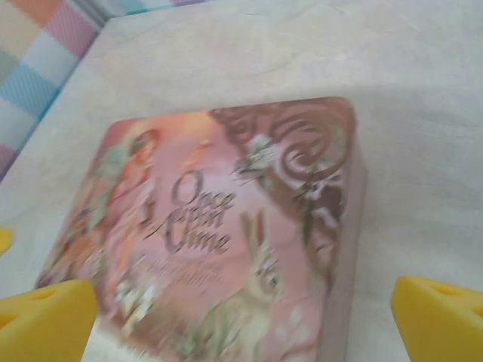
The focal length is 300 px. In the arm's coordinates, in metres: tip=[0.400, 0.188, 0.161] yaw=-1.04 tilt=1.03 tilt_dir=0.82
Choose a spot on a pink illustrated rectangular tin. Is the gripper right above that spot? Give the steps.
Pink illustrated rectangular tin: at (208, 220)
Where the gripper would land: (301, 311)
Offset right in the picture ≈ -0.057 m
Offset up in the picture ≈ 0.059 m
Picture right, in the arm's axes = (cos(yaw), sin(yaw)) = (cos(-1.04), sin(-1.04)) = (0.506, -0.862)
Picture up, in the arm's axes = (-sin(yaw), cos(yaw)) = (0.862, 0.506)
Move = offset right × picture right + offset up × picture up = -0.057 × (0.506, -0.862) + 0.059 × (0.862, 0.506) = (0.022, 0.079) m
Target = tip + move = (0.400, 0.188) + (0.022, 0.079) = (0.422, 0.267) m
Length of the move = √(0.022² + 0.079²) = 0.082 m
Lined up (within 0.02 m)? 0.082 ≥ 0.02, so no
